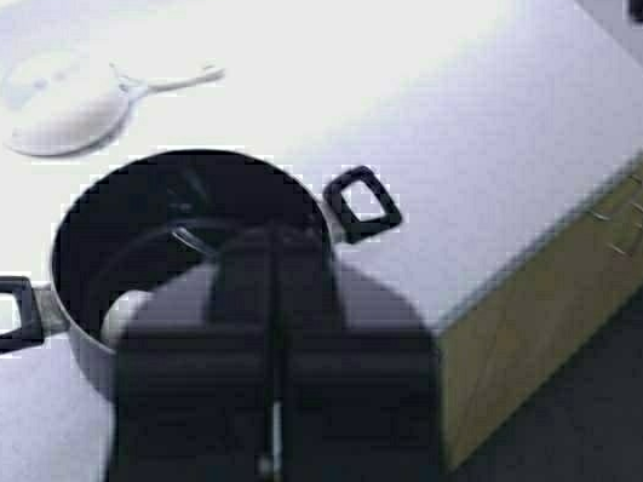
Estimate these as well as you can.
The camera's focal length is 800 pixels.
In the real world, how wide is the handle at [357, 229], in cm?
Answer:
4.9 centimetres
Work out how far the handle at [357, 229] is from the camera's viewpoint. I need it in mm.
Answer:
668 millimetres
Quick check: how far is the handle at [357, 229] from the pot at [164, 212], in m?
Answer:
0.190 metres
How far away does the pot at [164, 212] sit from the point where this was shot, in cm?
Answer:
74.5 centimetres
